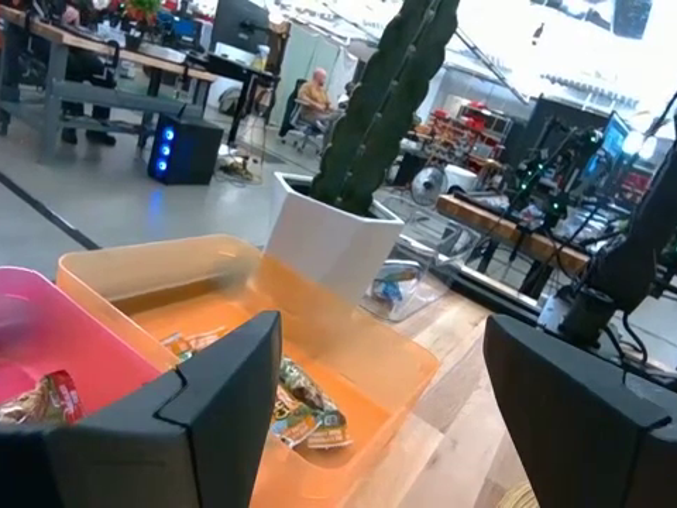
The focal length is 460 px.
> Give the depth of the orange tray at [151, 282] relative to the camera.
Around 0.416 m.
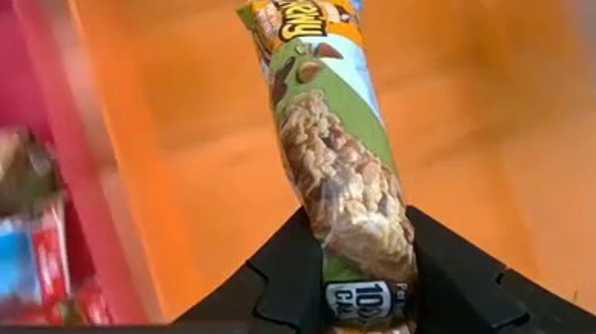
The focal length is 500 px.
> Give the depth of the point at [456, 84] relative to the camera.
Around 0.262 m.
